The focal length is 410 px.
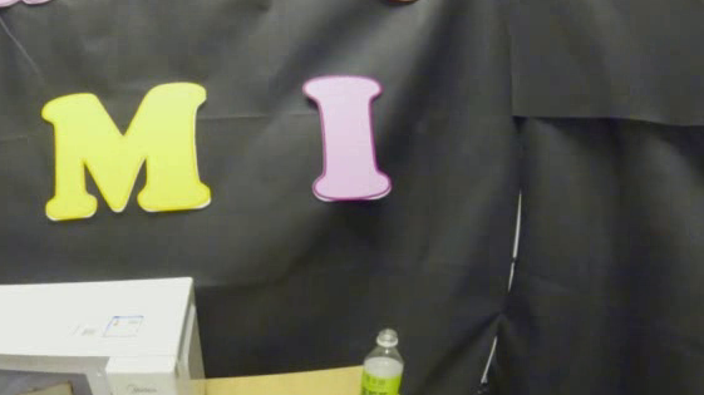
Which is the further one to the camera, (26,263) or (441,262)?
(441,262)

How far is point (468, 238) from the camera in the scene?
93.8 cm

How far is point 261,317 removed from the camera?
83.4 cm

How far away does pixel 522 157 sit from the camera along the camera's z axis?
948 millimetres

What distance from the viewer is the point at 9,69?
0.61 metres

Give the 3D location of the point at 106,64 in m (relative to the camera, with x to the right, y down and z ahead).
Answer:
(-0.496, -0.361, 0.712)

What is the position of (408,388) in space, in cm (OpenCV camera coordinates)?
(17.3, 54.7, 93.7)

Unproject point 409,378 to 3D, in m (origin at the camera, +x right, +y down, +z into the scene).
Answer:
(0.171, 0.511, 0.935)

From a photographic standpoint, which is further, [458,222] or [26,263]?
[458,222]

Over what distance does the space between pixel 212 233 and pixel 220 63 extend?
0.42 metres

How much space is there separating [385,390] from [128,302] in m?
0.42

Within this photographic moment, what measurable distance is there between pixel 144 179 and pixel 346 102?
1.539ft

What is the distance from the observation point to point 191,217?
788 mm

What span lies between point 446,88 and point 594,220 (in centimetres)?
47.2

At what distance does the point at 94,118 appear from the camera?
716 mm

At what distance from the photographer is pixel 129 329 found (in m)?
0.42

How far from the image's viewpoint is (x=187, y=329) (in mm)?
503

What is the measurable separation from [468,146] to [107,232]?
0.85 m

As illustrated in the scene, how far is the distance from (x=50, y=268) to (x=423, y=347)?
0.92m

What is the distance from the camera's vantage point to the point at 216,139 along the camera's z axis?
0.80 m
